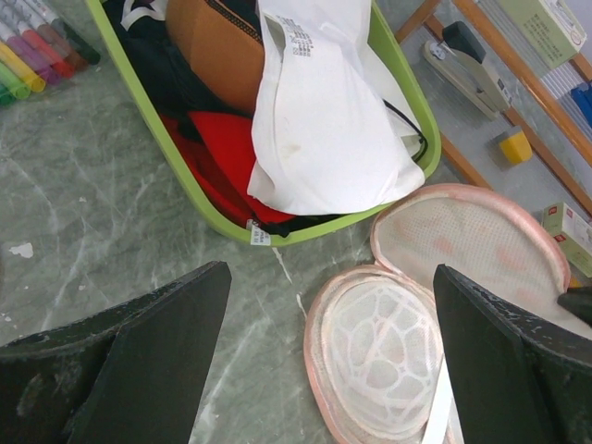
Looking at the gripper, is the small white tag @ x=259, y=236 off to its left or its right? left
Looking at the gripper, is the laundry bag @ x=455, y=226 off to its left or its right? right
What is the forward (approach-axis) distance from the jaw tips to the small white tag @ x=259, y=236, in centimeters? 9.6
